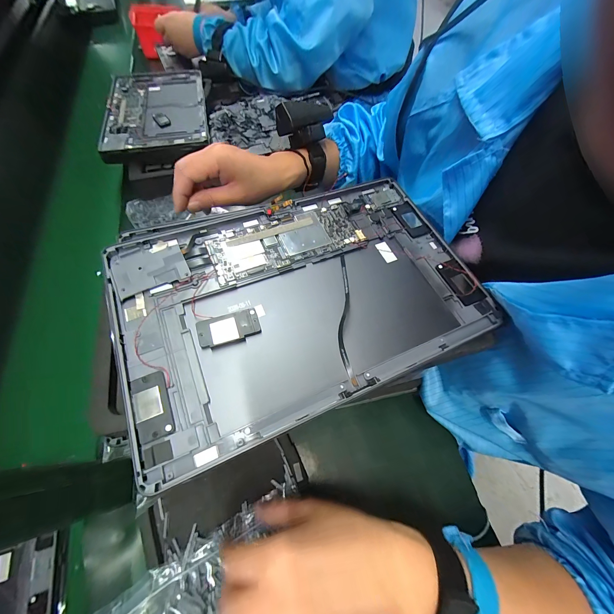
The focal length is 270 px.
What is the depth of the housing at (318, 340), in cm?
20.1
